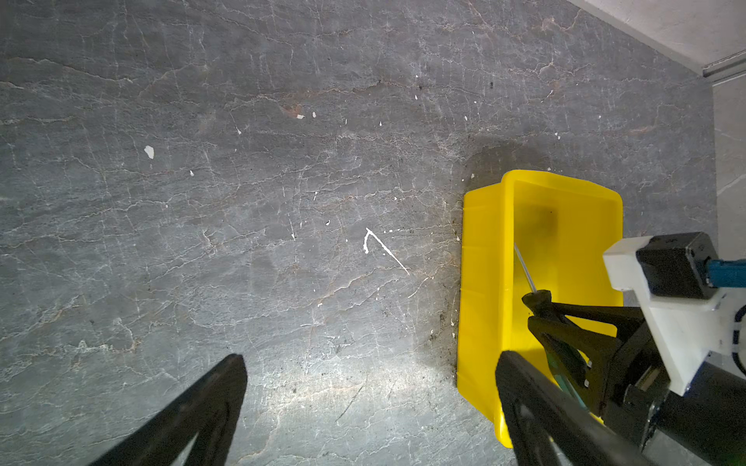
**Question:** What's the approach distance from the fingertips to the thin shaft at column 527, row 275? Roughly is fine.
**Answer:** 8 in.

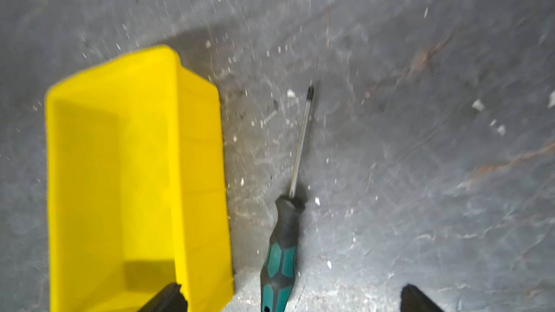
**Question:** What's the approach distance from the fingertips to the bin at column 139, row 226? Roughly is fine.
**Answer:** 7 in.

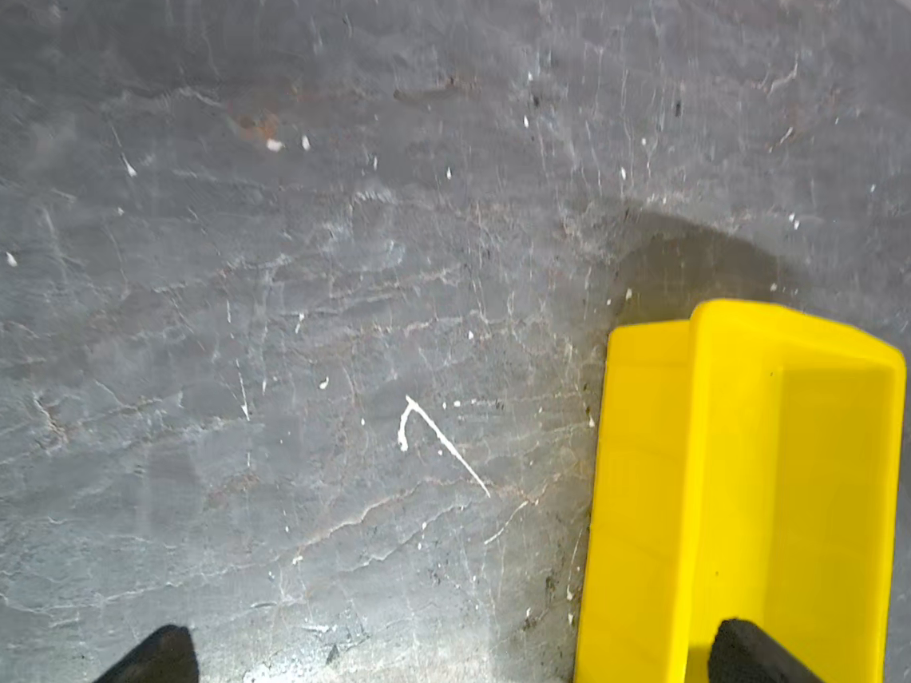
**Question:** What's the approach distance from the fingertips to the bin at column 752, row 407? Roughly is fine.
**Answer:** 10 in.

